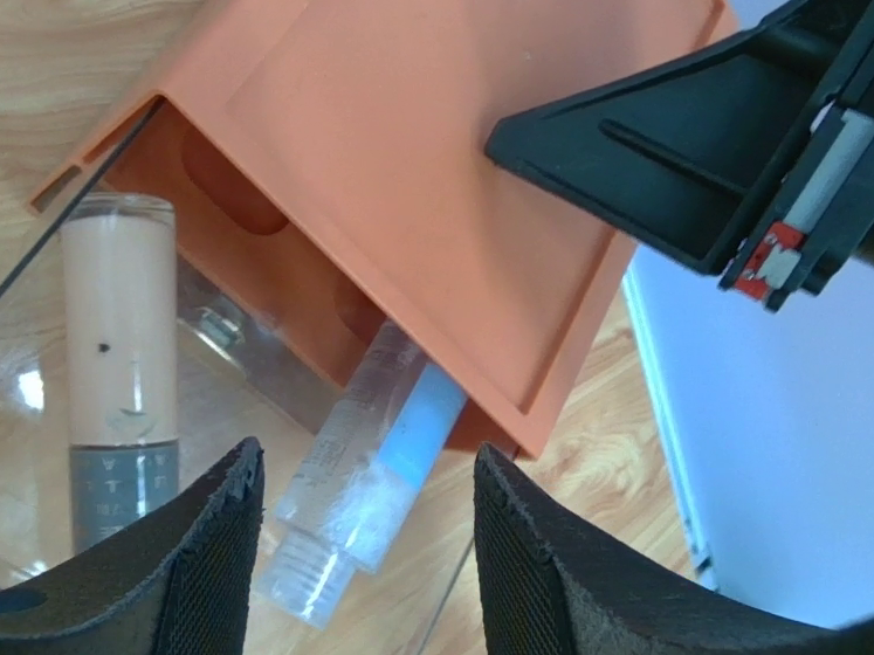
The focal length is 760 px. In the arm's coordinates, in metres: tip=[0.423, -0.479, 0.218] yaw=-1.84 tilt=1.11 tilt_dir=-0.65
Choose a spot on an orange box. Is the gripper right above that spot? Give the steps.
Orange box: at (373, 41)
Going straight down, the gripper lands at: (175, 451)
Gap right in the image ≈ 0.034 m
Gap up in the image ≈ 0.119 m
Image right, in the arm's axes = (cos(yaw), sin(yaw)) = (cos(-1.84), sin(-1.84)) = (-0.266, -0.964)
Image up, in the arm's axes = (-sin(yaw), cos(yaw)) = (0.964, -0.266)
Move = gap right · image right + gap up · image up = 0.034 · (-0.266, -0.964) + 0.119 · (0.964, -0.266) = (0.106, -0.064) m
New position = tip + move = (0.423, -0.479) + (0.106, -0.064) = (0.529, -0.543) m
Distance to move = √(0.106² + (-0.064)²) = 0.124 m
Lined up (within 0.02 m)? 0.124 ≥ 0.02, so no
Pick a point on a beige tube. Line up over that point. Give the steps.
Beige tube: at (118, 228)
Going straight down, the gripper lands at: (175, 451)
Gap right in the image ≈ -0.025 m
Gap up in the image ≈ 0.061 m
Image right, in the arm's axes = (cos(yaw), sin(yaw)) = (cos(-1.84), sin(-1.84)) = (-0.266, -0.964)
Image up, in the arm's axes = (-sin(yaw), cos(yaw)) = (0.964, -0.266)
Move = gap right · image right + gap up · image up = -0.025 · (-0.266, -0.964) + 0.061 · (0.964, -0.266) = (0.065, 0.008) m
New position = tip + move = (0.423, -0.479) + (0.065, 0.008) = (0.488, -0.471) m
Distance to move = √(0.065² + 0.008²) = 0.065 m
Already lined up (within 0.02 m)? 0.065 ≥ 0.02, so no
